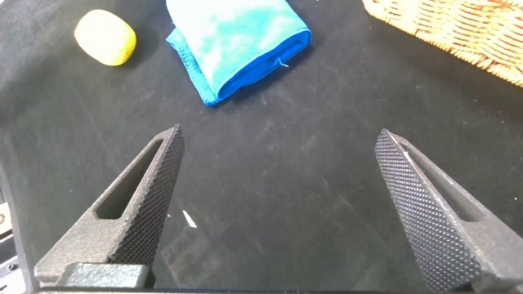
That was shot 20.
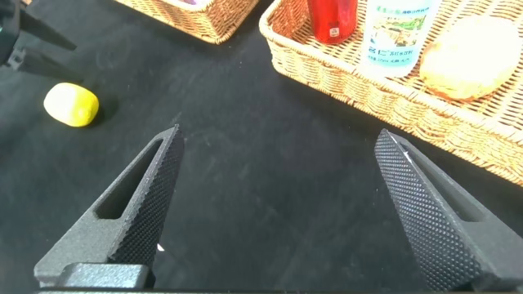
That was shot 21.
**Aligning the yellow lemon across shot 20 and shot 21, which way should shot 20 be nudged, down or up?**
Down.

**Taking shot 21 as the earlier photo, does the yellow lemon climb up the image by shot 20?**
Yes.

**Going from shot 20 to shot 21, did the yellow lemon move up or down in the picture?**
Down.

